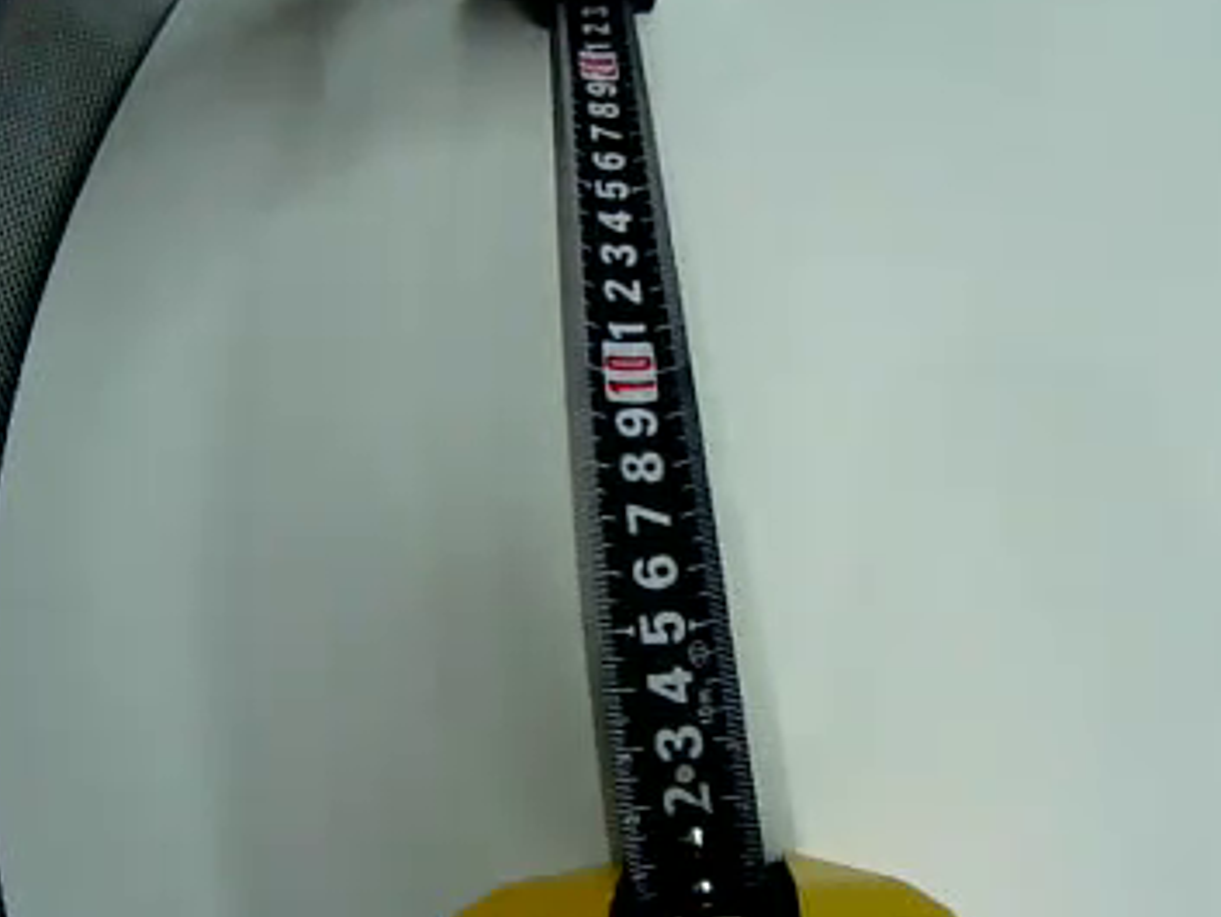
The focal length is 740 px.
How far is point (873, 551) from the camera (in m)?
0.142
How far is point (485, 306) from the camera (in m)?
0.160
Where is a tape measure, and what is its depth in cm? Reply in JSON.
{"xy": [662, 638], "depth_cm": 11.8}
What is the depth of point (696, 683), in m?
0.117
